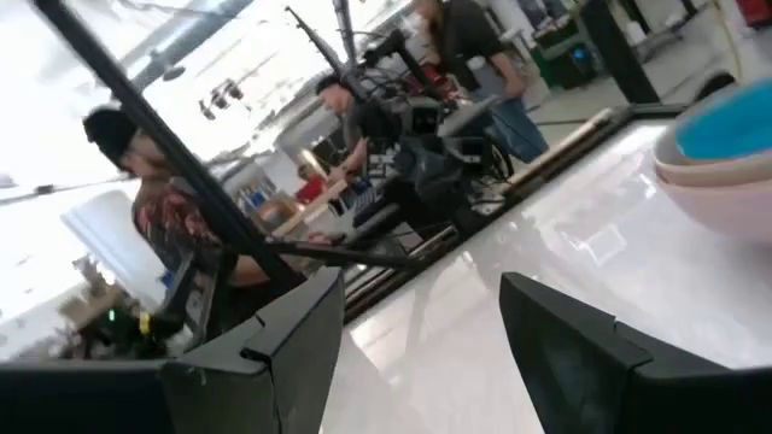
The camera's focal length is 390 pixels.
I need to move sideways to line up with the light blue bowl near (727, 132), and the move is 0.299 m right.
The z-distance from the camera to the light blue bowl near (727, 132) is 0.353 m.
From the hand camera's perspective, the light blue bowl near (727, 132) is offset from the gripper centerline by 0.006 m up.
